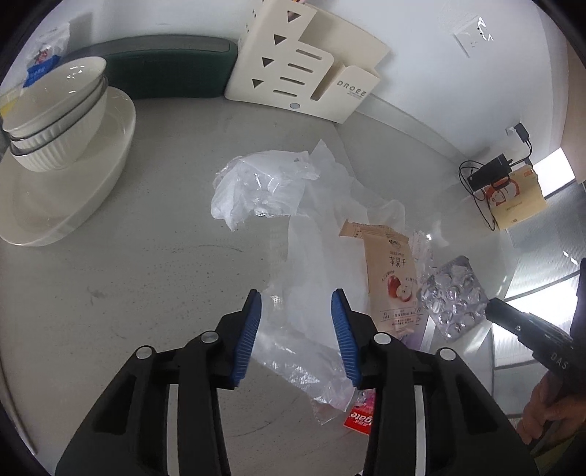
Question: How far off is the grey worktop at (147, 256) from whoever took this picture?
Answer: 156 millimetres.

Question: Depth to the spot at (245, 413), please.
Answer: 144 millimetres.

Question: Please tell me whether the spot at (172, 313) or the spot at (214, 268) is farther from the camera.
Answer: The spot at (214, 268).

